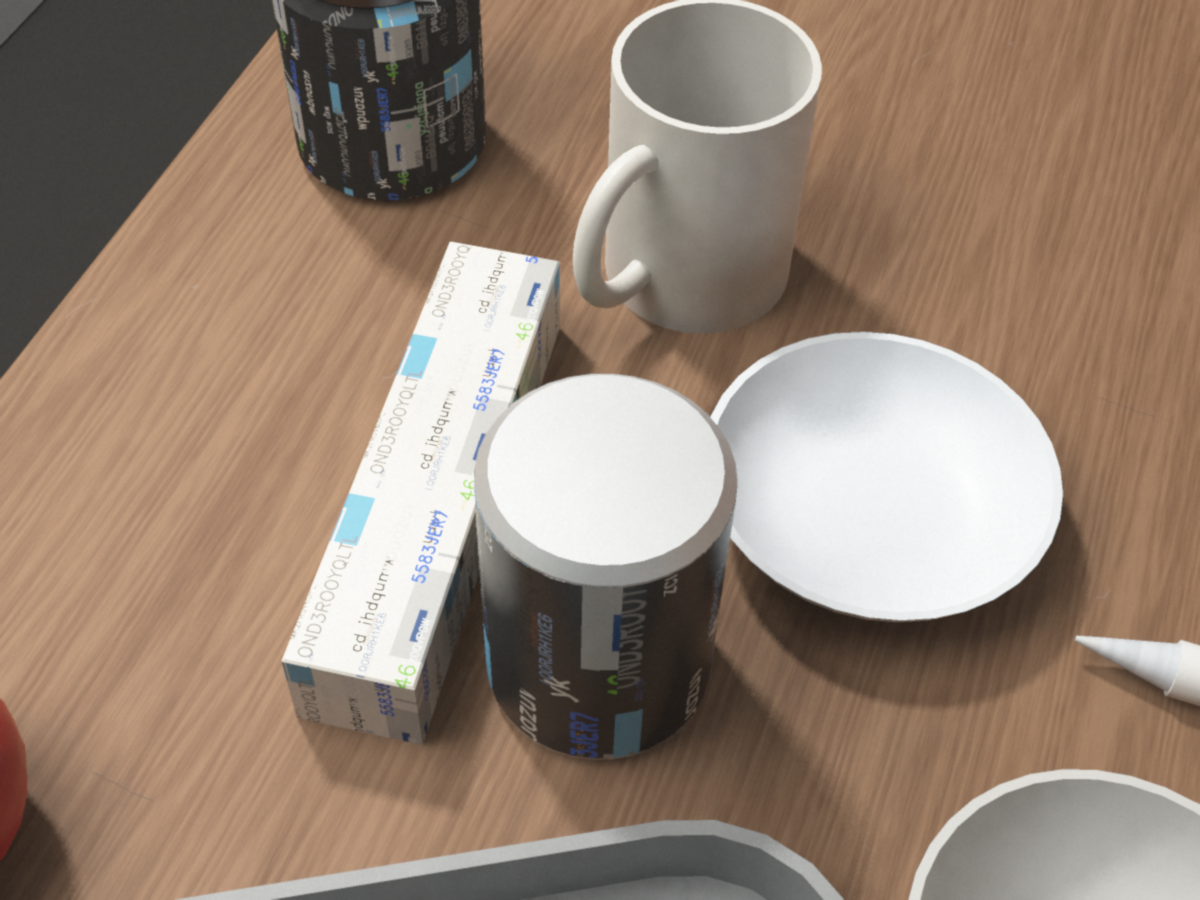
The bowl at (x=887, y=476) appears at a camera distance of 58.0 centimeters.
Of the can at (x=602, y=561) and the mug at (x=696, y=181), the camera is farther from the mug.
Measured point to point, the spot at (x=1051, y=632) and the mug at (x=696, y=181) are 19.7 centimeters apart.
